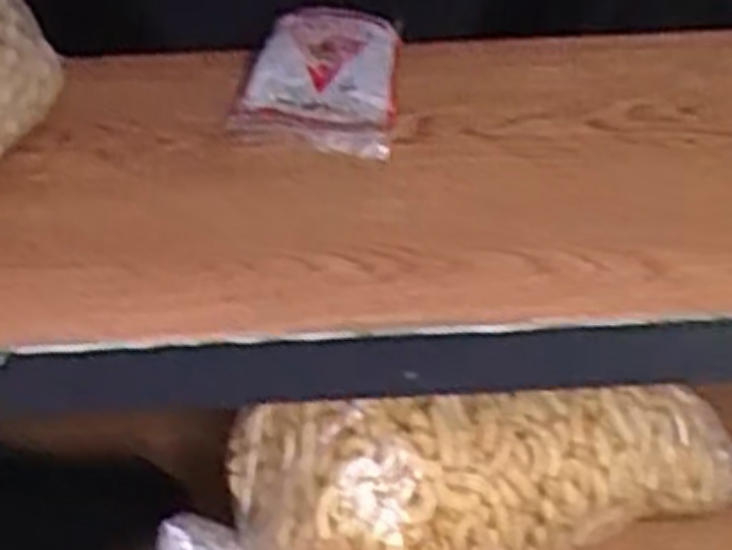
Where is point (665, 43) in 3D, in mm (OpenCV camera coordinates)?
(235, -182, 897)

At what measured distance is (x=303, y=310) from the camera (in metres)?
0.624

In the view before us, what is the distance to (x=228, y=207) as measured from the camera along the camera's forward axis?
28.03 inches

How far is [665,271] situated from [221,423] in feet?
1.548

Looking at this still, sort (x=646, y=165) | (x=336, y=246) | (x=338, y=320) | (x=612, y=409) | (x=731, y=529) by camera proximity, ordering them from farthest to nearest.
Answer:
(x=731, y=529), (x=612, y=409), (x=646, y=165), (x=336, y=246), (x=338, y=320)

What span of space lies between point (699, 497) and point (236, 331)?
1.615 feet

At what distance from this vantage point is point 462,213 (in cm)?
68.7

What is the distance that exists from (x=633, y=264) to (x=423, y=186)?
5.60 inches

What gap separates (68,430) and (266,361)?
0.464m

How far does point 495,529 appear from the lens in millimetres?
807

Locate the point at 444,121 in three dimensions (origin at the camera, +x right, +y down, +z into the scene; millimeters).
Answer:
(55, -107, 797)

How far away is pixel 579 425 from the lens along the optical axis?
848 mm

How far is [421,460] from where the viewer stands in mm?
780

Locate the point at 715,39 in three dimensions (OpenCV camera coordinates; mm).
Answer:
(272, -183, 891)

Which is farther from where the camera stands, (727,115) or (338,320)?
(727,115)

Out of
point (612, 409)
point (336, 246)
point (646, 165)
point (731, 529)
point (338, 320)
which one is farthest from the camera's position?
point (731, 529)

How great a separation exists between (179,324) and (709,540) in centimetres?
58.1

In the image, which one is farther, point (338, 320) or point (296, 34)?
point (296, 34)

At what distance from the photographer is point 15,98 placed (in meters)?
0.671

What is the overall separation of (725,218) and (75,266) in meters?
0.384

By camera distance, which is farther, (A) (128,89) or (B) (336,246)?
(A) (128,89)

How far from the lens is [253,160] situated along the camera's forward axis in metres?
0.742

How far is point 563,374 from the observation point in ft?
2.092
